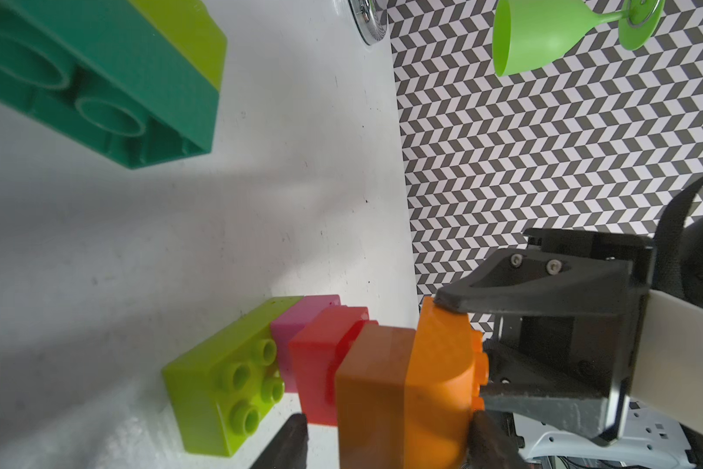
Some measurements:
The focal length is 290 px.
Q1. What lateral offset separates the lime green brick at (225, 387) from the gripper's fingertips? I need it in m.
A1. left 0.049

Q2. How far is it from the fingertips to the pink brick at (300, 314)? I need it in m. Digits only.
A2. 0.051

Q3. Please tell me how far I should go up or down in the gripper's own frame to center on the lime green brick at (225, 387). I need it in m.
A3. up 0.008

